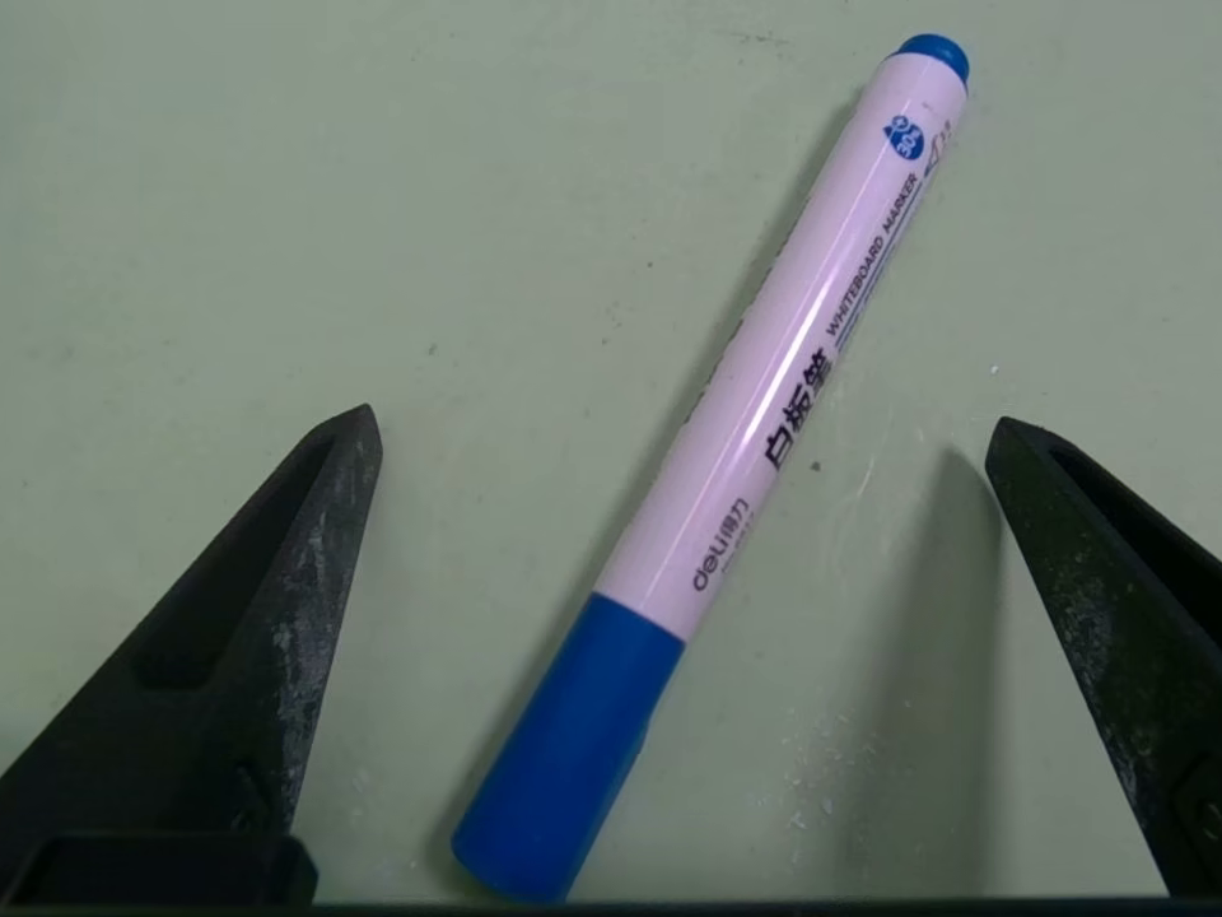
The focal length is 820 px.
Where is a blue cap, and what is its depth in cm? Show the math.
Position in the image: (522, 838)
Edges: (516, 725), (621, 781)
Apparent size = √((621 − 516)² + (781 − 725)²) = 119 px
Real size ≈ 1.6 cm
Depth = focal length × real size / apparent size = 820 × 1.6 / 119 = 11.0 cm
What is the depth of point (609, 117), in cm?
14.5
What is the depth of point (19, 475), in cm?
12.7
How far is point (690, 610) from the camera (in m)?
0.11
